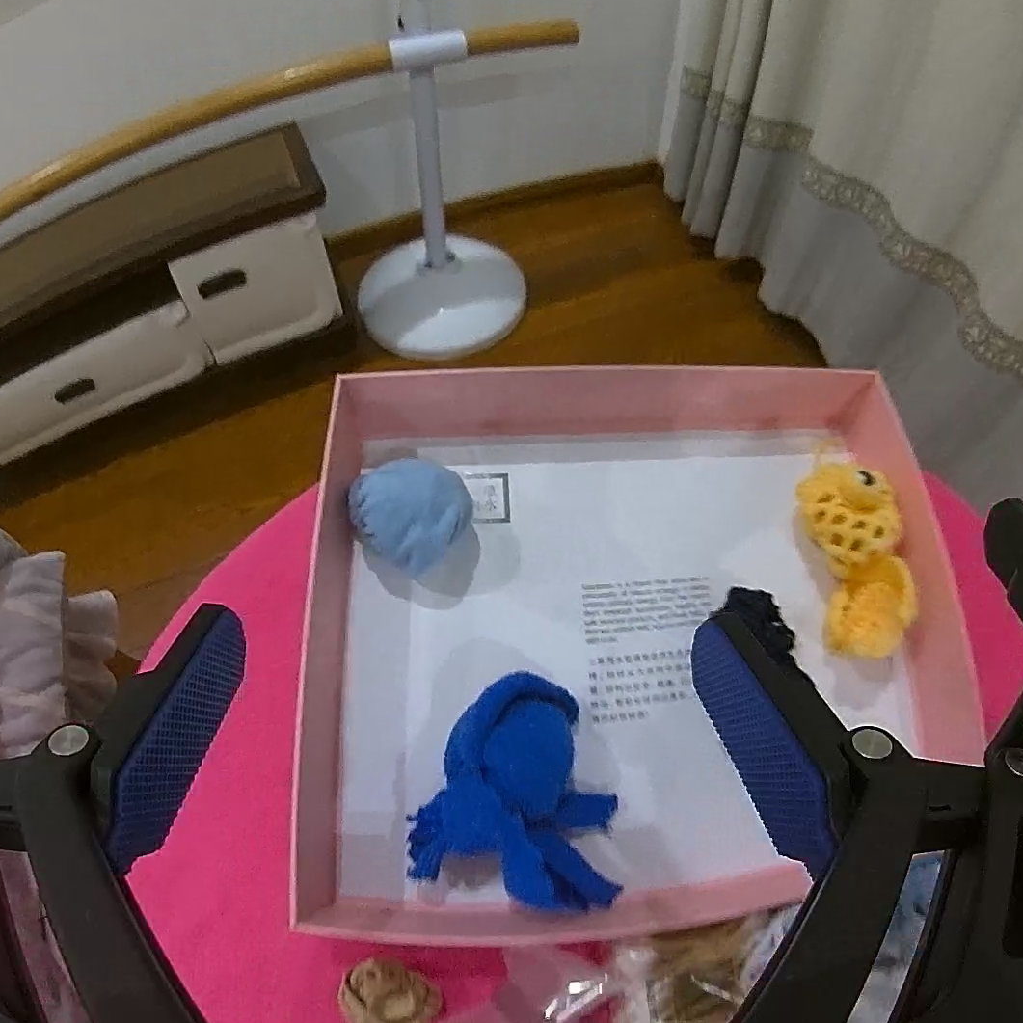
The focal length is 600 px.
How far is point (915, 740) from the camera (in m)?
0.199
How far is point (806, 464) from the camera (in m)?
0.283
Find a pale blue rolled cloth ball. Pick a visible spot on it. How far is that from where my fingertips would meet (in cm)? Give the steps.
Where the fingertips would meet: at (461, 603), depth ≈ 13.1 cm
Pale blue rolled cloth ball: at (411, 516), depth ≈ 24.6 cm
Ahead = object depth − fingertip depth = 24.6 − 13.1 = 11.5 cm
Right of the fingertips ≈ -2.1 cm
Down from the fingertips ≈ -0.6 cm
Straight-line distance = √(ahead² + right² + down²) = √(11.5² + (-2.1)² + (-0.6)²) = 11.7 cm
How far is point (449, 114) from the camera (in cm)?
126.4
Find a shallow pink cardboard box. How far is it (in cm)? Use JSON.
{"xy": [657, 395], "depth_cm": 28.5}
